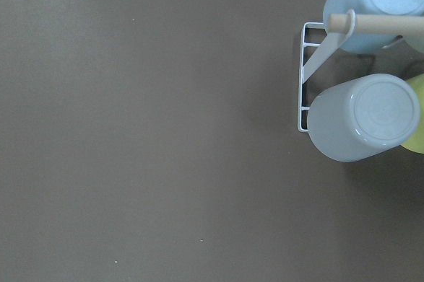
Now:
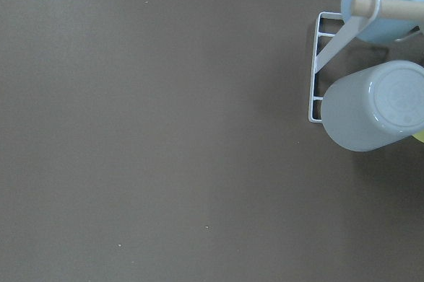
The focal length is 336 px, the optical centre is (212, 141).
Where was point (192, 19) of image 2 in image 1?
[179, 34]
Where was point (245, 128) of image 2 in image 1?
[236, 140]
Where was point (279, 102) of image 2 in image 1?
[268, 113]
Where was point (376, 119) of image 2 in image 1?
[358, 133]
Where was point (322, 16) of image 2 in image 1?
[307, 27]
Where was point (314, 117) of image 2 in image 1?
[303, 127]
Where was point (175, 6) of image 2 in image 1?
[161, 22]
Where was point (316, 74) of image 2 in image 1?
[303, 84]
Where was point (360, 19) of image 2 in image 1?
[338, 34]
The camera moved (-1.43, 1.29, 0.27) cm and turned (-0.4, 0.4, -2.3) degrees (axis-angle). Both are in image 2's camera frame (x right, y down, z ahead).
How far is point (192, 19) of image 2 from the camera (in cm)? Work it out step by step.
Match in image 1: (179, 34)
Lens distortion: small
Corrected for the turn = (179, 34) rotated by (0.4, -0.4, 2.3) degrees = (181, 30)
Shift in x = 181 − 192 = -11 px
Pixels from centre = 181 − 212 = -31 px
Depth = (focal length × move right − pixels from centre × move ahead) ÷ shift = (336 × (-1.43) − (-31) × 0.27) ÷ (-11) = (-480.48 − (-8.37)) ÷ (-11) = -472.11 ÷ (-11) = 42.9 cm
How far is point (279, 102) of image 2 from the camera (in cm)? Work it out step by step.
Match in image 1: (268, 113)
Lens distortion: small
Corrected for the turn = (268, 113) rotated by (0.4, -0.4, 2.3) degrees = (267, 113)
Shift in x = 267 − 279 = -12 px
Pixels from centre = 267 − 212 = 55 px
Depth = (focal length × move right − pixels from centre × move ahead) ÷ shift = (336 × (-1.43) − 55 × 0.27) ÷ (-12) = (-480.48 − 14.85) ÷ (-12) = -495.33 ÷ (-12) = 41.3 cm
